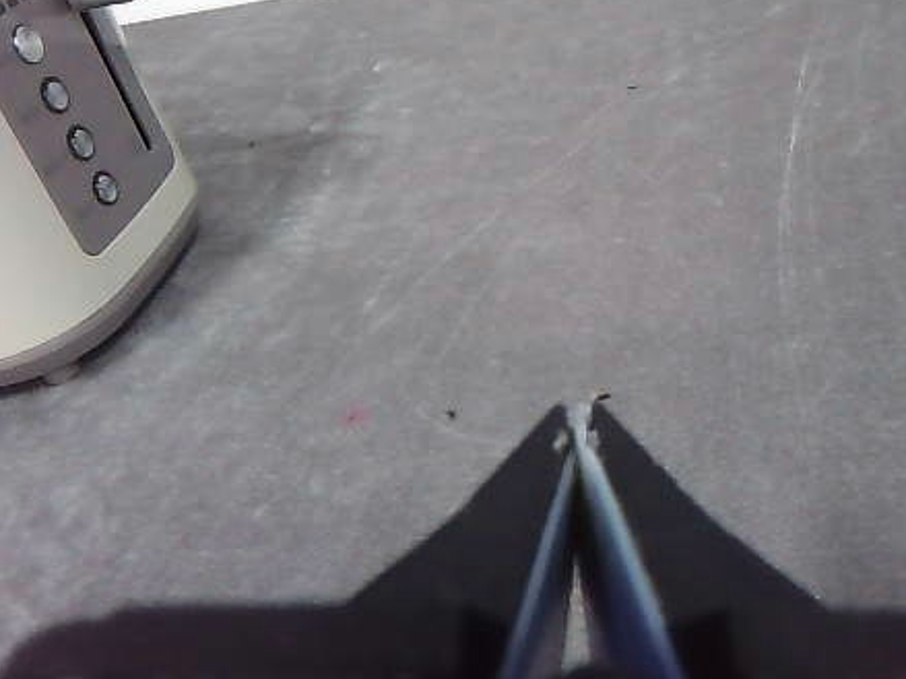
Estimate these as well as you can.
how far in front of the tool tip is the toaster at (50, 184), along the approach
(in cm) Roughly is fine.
23 centimeters along the approach axis.

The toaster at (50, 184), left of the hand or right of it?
Pretty sure it's left.

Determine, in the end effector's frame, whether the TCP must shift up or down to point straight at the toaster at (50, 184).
Go down.

